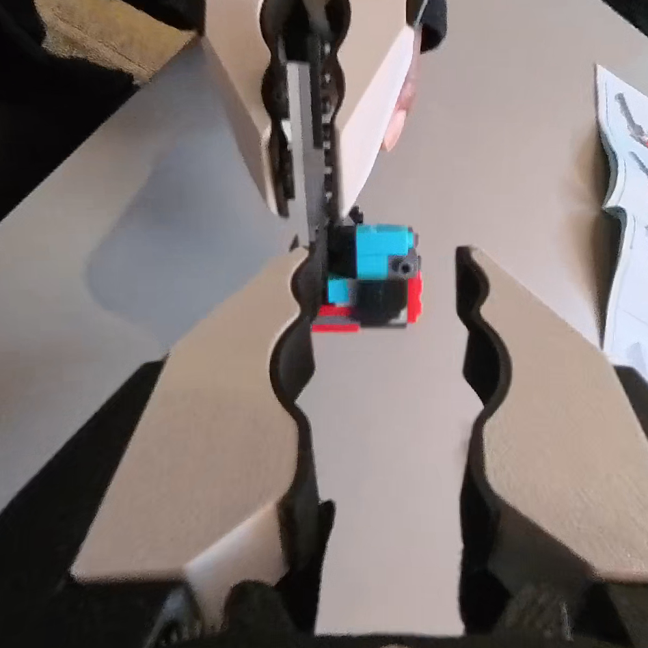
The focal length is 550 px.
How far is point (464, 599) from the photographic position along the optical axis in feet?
0.721

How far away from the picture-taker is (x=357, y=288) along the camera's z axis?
0.174 meters

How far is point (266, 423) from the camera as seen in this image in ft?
0.277

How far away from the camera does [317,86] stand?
0.161 meters

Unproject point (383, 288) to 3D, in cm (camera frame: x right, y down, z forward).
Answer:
(2.0, -1.2, 17.3)

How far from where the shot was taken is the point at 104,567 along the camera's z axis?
0.223 ft

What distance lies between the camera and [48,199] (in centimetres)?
22.8

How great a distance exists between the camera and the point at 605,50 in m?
0.493

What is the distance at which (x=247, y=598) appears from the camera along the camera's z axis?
6.2 centimetres

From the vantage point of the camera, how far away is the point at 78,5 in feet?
4.197

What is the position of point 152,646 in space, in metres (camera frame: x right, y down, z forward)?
(-0.017, 0.033, 0.061)
